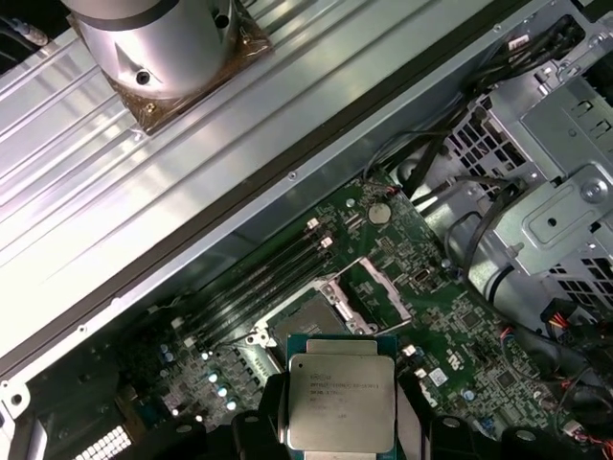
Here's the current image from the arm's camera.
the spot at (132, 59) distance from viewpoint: 13in.
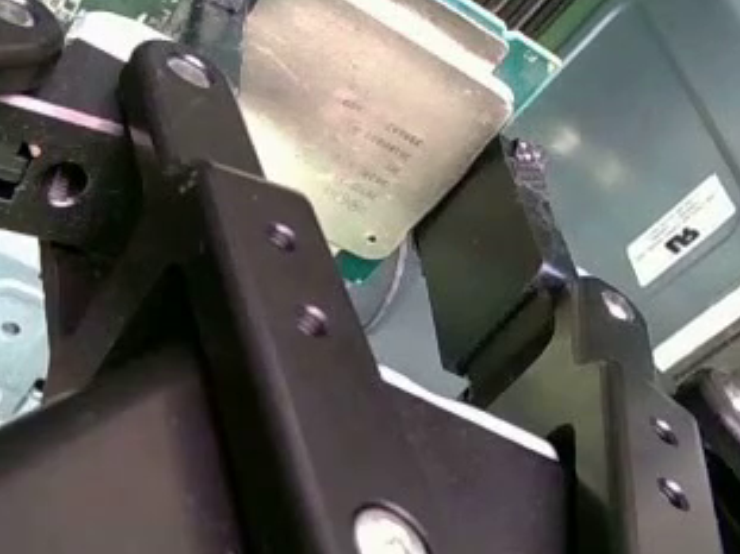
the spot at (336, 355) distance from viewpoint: 3in.
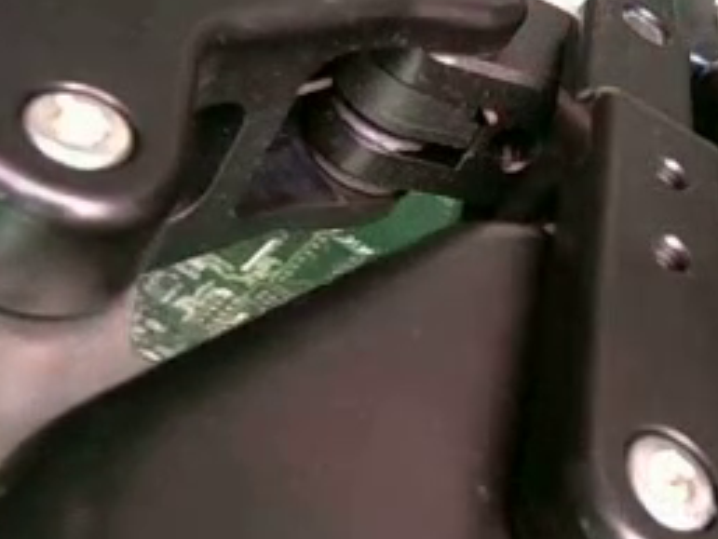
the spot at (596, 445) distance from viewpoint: 3in.
